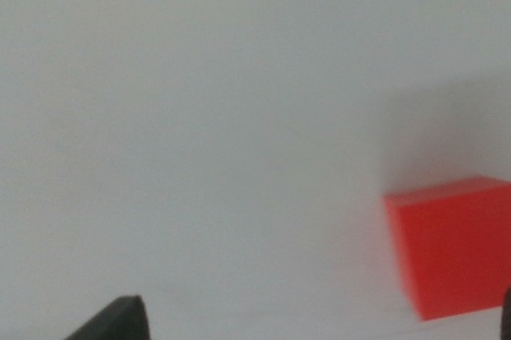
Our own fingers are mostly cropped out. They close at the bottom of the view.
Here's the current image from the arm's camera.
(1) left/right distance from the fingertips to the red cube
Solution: Right: 5.3cm.
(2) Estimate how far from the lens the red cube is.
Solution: 23.0cm.
